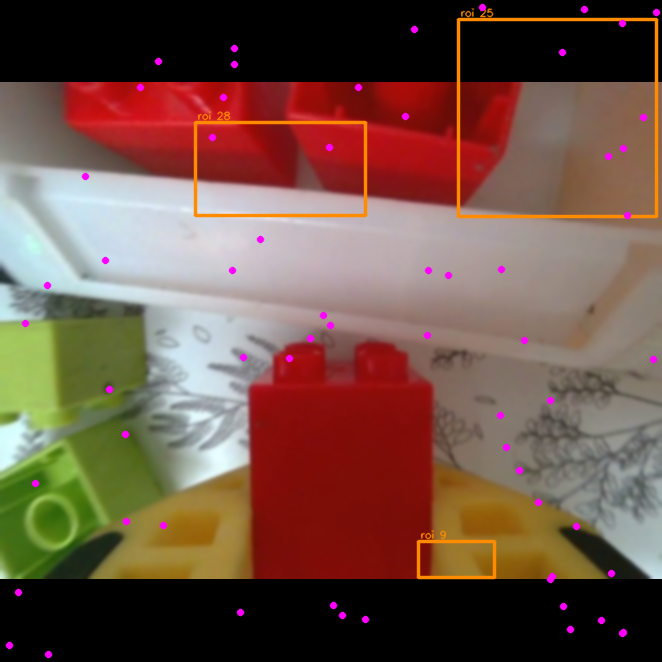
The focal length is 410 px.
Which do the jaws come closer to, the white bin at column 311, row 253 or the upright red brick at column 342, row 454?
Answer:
upright red brick
